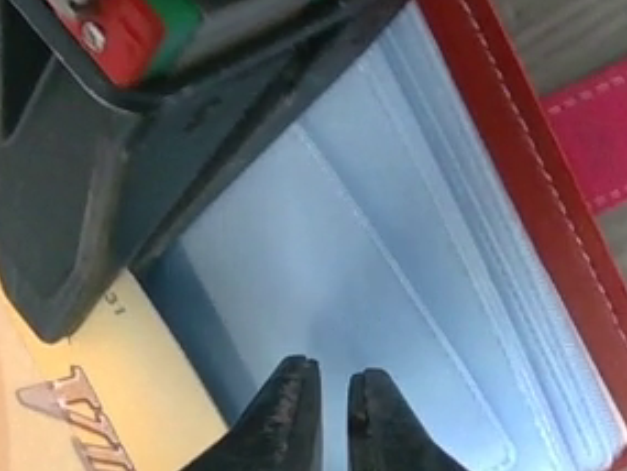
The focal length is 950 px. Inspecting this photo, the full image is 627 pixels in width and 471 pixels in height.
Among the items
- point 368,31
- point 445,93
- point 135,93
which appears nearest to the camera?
point 135,93

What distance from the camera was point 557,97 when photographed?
0.153m

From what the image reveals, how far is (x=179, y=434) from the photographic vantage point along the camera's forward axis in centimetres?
15.4

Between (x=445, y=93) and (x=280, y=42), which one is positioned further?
(x=445, y=93)

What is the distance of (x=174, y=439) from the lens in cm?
15.5

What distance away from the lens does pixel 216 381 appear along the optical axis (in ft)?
0.523

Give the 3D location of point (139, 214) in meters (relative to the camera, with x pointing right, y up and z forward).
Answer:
(-0.022, 0.003, 0.124)

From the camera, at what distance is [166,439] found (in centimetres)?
15.5

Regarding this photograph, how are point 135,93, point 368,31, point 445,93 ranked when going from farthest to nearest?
point 445,93
point 368,31
point 135,93

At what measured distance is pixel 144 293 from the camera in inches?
5.96

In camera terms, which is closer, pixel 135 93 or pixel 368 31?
pixel 135 93

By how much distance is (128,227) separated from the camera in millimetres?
125

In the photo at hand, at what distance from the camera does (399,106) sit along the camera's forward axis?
0.147 meters

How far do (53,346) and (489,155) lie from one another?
78 millimetres

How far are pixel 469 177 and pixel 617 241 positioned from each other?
0.031 m

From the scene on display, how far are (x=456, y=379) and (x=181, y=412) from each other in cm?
4.5

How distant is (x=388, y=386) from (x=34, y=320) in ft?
0.191

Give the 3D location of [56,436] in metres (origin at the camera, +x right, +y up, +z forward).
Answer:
(-0.045, -0.035, 0.165)

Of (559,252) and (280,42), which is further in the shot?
(559,252)

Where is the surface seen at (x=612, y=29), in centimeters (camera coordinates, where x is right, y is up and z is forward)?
(4.8, 3.3, 15.3)

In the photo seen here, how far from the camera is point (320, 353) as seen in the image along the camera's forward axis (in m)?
0.156

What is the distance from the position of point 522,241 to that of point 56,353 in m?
0.079

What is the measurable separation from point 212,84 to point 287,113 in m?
0.038
